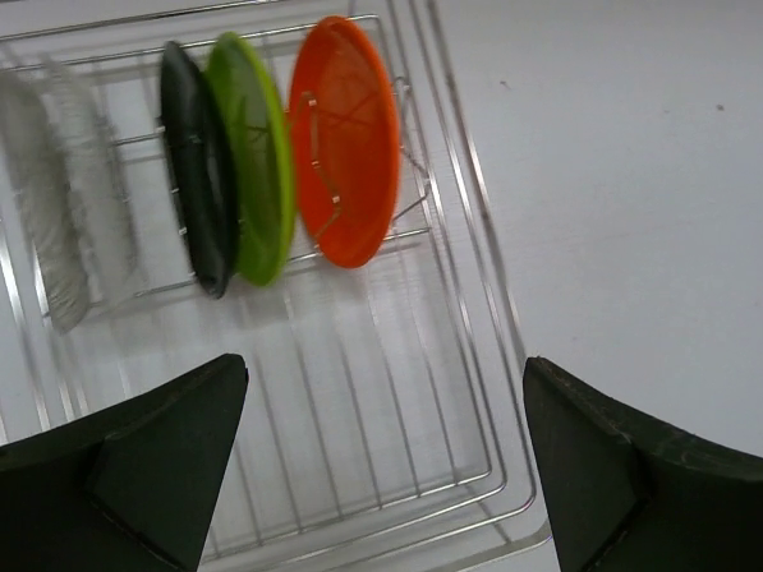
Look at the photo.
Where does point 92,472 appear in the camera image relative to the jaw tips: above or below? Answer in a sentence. Point 92,472 appears below the jaw tips in the camera image.
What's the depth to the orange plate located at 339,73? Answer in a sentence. From the viewpoint of this photo, the orange plate located at 339,73 is 302 mm away.
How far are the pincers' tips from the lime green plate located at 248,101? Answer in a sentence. Measured at the fingertips, my distance to the lime green plate located at 248,101 is 200 mm.
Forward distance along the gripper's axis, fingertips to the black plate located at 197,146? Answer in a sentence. Projected onto the approach axis, the distance from the fingertips to the black plate located at 197,146 comes to 154 mm.
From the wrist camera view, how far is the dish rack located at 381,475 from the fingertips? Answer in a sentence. The dish rack lies roughly 269 mm from the fingertips.
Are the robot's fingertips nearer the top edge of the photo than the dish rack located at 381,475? Yes.
